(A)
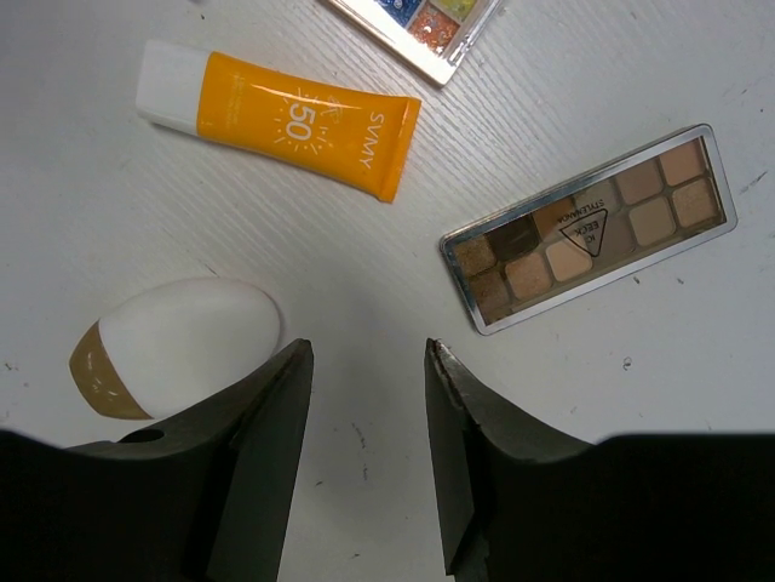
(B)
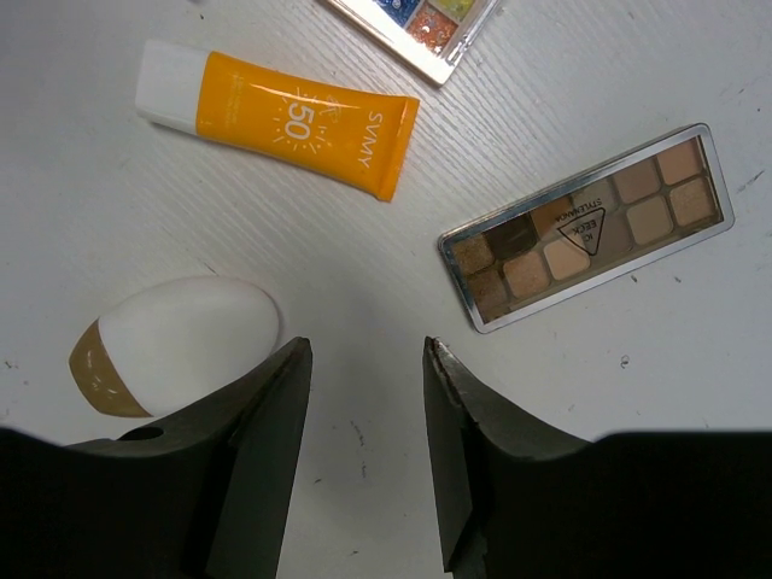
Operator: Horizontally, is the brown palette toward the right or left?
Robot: Right
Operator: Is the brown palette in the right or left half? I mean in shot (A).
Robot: Right
